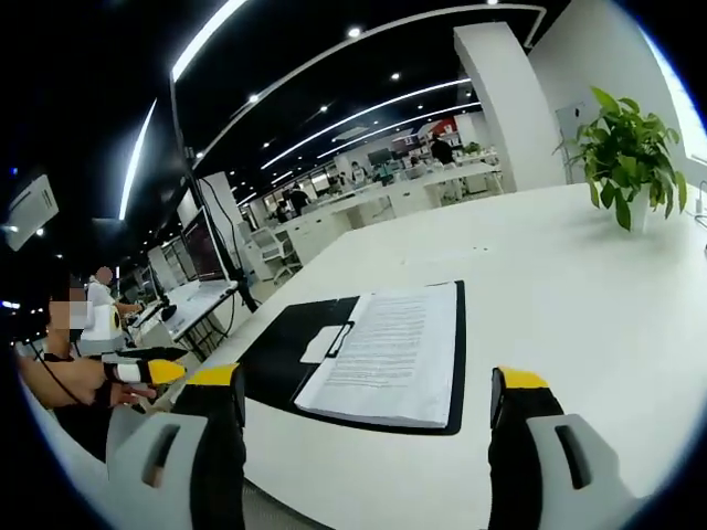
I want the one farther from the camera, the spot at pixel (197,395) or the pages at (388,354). the pages at (388,354)
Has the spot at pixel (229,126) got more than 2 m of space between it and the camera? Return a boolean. true
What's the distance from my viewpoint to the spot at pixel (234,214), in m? 4.137 m
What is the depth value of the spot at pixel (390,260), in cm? 69.6 cm
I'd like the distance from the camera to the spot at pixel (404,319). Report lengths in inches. 15.7 in
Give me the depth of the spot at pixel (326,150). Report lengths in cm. 566.1 cm
